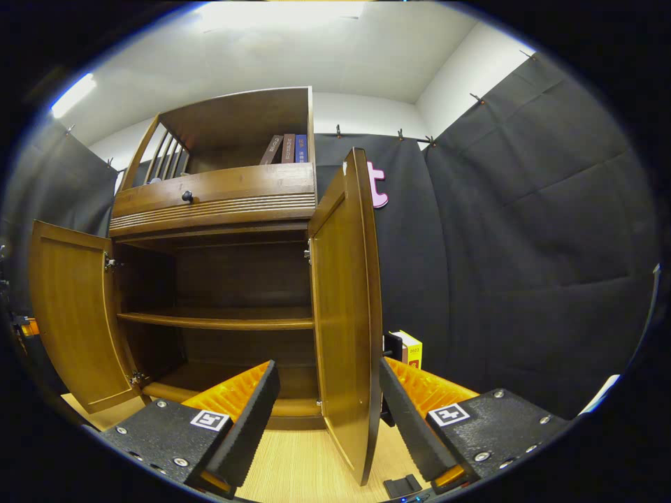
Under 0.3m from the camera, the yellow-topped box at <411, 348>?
no
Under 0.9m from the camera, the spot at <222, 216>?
yes
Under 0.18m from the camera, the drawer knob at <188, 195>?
no
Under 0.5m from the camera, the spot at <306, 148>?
no
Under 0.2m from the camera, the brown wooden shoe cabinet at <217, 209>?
no
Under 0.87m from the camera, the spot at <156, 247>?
yes
